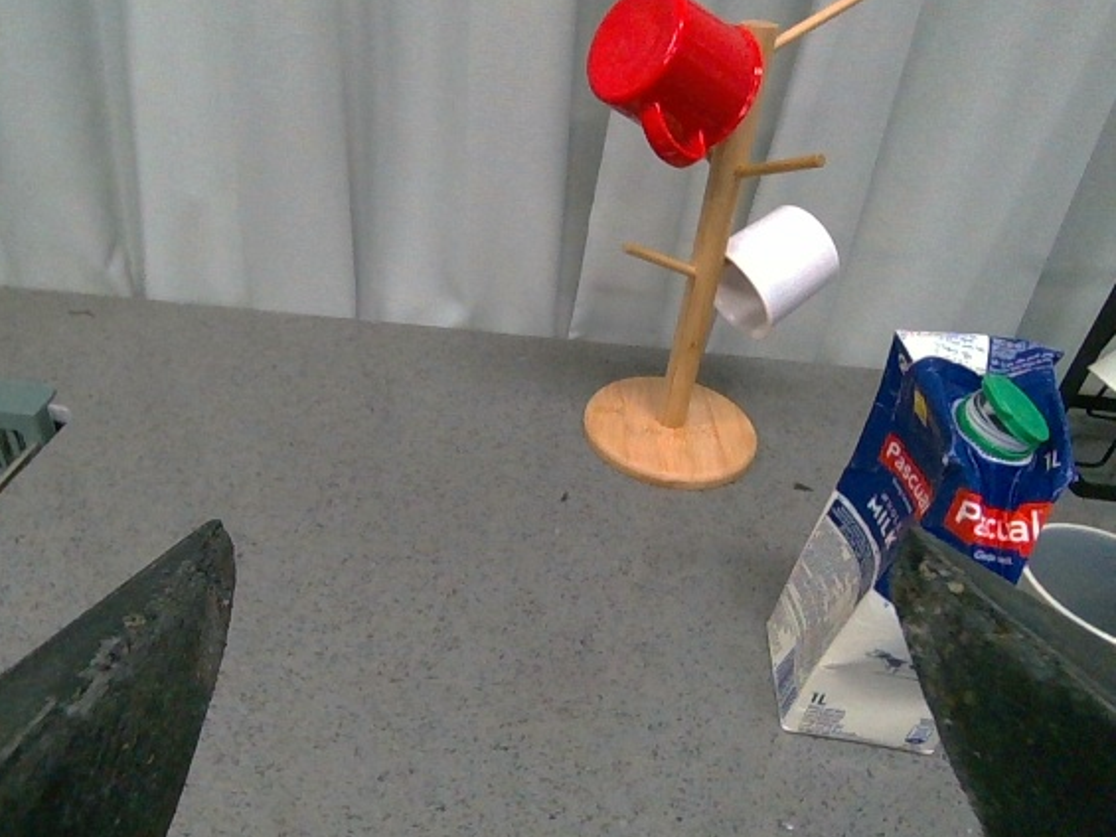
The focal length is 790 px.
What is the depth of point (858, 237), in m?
0.66
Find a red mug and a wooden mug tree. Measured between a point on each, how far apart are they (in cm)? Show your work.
Red mug: at (674, 68), depth ≈ 39.9 cm
Wooden mug tree: at (670, 433), depth ≈ 59.3 cm
Gap across the image ≈ 19.7 cm
Depth gap = 59.3 − 39.9 = 19.4 cm
Distance = √(gap across the image² + depth gap²) = √(19.7² + 19.4²) = 27.6 cm
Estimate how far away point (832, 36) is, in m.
0.55
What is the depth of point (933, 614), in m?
0.09
